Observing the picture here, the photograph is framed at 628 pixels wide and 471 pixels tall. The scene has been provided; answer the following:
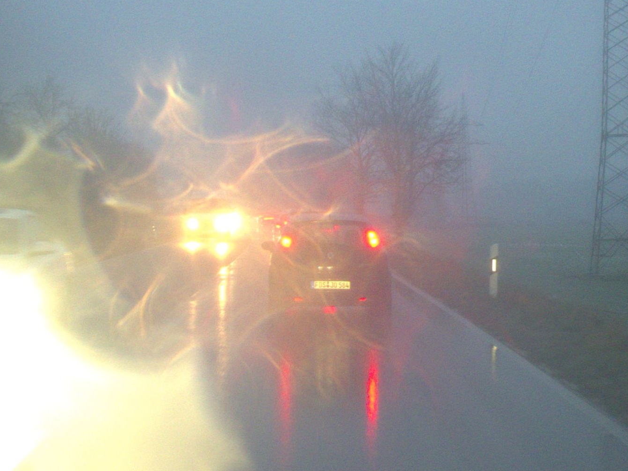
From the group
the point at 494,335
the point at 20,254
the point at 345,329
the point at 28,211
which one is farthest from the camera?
the point at 494,335

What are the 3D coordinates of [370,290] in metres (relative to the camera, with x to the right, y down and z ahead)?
(0.72, 0.70, 20.51)

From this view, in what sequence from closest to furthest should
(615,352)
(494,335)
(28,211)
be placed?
(615,352)
(28,211)
(494,335)

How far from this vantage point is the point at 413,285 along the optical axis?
2049 cm

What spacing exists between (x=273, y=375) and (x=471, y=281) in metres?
5.31

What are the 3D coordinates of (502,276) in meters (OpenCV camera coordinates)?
(2.92, 0.63, 24.77)

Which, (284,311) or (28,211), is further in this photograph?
(284,311)

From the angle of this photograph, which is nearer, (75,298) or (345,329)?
(75,298)

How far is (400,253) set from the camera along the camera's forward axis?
20619 mm

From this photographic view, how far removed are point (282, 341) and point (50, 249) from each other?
14.1 ft

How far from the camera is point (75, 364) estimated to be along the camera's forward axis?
55.1ft

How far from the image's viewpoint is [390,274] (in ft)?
67.2

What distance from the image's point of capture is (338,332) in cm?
2048

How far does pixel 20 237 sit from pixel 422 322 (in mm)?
5832

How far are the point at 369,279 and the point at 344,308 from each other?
1.60 feet

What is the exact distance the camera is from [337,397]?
67.1ft

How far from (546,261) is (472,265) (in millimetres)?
1152

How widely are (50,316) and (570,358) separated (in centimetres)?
546

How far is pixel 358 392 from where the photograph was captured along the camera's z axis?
20468 mm

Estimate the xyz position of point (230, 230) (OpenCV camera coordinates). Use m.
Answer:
(-4.02, -0.24, 77.33)

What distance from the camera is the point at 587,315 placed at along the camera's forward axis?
20287 millimetres

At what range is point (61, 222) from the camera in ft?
61.3

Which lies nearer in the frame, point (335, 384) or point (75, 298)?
point (75, 298)
